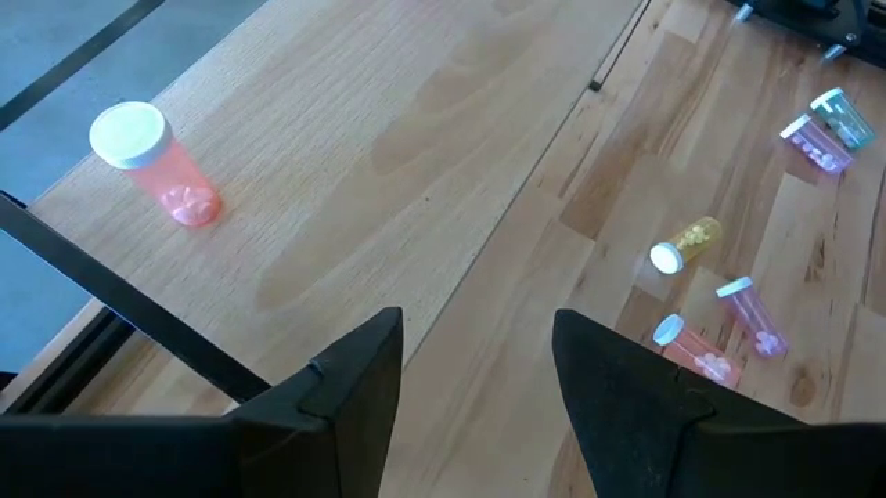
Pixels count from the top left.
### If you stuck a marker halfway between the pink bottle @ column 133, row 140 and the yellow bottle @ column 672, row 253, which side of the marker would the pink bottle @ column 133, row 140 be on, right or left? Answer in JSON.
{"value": "left"}

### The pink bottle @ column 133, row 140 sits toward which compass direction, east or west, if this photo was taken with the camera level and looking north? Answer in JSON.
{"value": "west"}

